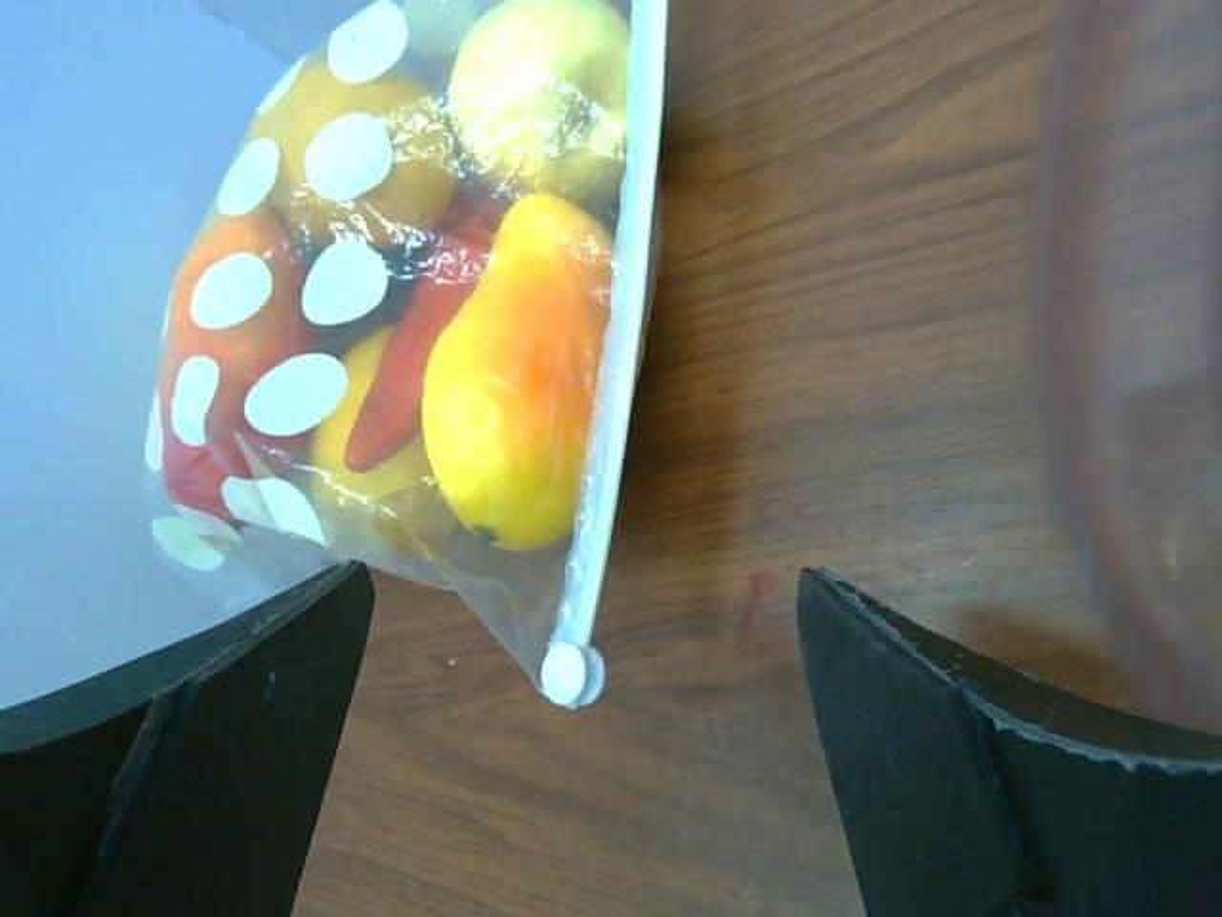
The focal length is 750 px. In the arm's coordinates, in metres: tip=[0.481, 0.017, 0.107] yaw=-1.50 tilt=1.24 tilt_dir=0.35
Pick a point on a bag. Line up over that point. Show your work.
Bag: pixel (409, 304)
Going straight down, the gripper lands at: (783, 621)
Error right in the picture ≈ -0.076 m
Error up in the picture ≈ 0.092 m
Picture right, in the arm's axes = (cos(yaw), sin(yaw)) = (cos(-1.50), sin(-1.50)) = (0.071, -0.997)
Picture up, in the arm's axes = (-sin(yaw), cos(yaw)) = (0.997, 0.071)
Move = error right × picture right + error up × picture up = -0.076 × (0.071, -0.997) + 0.092 × (0.997, 0.071) = (0.086, 0.082) m
Goal = tip + move = (0.481, 0.017) + (0.086, 0.082) = (0.567, 0.099) m
Distance to move = √(0.086² + 0.082²) = 0.119 m
Lined up before moving (within 0.02 m)? 0.119 ≥ 0.02, so no
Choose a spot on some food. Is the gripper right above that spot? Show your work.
Food: pixel (541, 67)
Going straight down, the gripper lands at: (783, 621)
Error right in the picture ≈ -0.033 m
Error up in the picture ≈ 0.163 m
Picture right, in the arm's axes = (cos(yaw), sin(yaw)) = (cos(-1.50), sin(-1.50)) = (0.071, -0.997)
Picture up, in the arm's axes = (-sin(yaw), cos(yaw)) = (0.997, 0.071)
Move = error right × picture right + error up × picture up = -0.033 × (0.071, -0.997) + 0.163 × (0.997, 0.071) = (0.160, 0.044) m
Goal = tip + move = (0.481, 0.017) + (0.160, 0.044) = (0.641, 0.061) m
Distance to move = √(0.160² + 0.044²) = 0.166 m
Lined up (within 0.02 m)? 0.166 ≥ 0.02, so no
